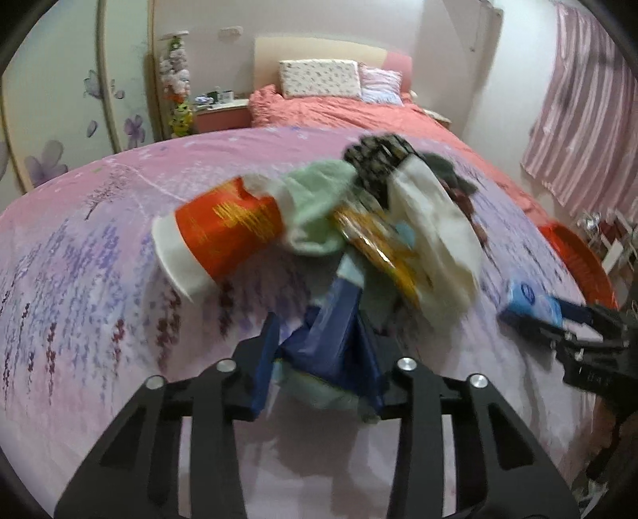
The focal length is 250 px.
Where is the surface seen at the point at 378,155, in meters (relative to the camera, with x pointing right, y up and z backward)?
(0.051, 0.090, -0.192)

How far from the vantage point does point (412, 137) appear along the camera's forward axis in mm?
427

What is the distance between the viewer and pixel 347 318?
0.106 meters

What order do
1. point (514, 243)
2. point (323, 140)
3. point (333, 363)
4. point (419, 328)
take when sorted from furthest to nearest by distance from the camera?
point (323, 140) > point (514, 243) > point (419, 328) > point (333, 363)

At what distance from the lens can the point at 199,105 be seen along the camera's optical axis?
1.470 m

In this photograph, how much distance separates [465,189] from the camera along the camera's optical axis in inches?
8.78

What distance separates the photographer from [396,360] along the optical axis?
79 mm

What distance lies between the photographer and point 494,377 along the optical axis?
0.410 ft

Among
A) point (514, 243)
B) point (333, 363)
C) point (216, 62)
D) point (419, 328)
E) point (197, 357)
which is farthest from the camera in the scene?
point (216, 62)

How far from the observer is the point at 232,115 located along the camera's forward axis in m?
1.544

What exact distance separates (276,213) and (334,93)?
200.0cm

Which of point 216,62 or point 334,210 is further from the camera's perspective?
point 216,62

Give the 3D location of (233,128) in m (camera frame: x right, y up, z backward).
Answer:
(-0.660, 1.028, -1.624)

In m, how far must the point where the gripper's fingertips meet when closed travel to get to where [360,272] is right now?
0.037

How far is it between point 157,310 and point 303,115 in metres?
1.463

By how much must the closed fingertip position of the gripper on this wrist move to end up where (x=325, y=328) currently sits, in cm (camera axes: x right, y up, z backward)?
(0.4, 0.6, 2.9)

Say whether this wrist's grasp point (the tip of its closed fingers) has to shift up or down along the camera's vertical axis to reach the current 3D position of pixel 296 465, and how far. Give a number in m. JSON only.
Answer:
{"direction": "down", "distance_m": 0.068}

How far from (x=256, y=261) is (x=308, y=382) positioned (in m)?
0.107

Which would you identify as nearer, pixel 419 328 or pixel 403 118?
pixel 419 328

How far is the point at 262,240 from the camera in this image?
0.148m

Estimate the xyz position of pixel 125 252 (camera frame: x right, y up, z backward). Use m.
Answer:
(-0.172, 0.007, -0.170)

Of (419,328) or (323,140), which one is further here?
(323,140)

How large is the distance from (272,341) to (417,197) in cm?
11.5

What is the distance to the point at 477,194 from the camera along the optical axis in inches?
11.74

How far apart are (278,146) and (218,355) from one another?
0.293 m

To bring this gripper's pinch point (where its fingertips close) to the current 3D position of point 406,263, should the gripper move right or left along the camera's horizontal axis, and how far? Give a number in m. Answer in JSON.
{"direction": "right", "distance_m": 0.050}

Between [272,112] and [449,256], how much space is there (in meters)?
1.486
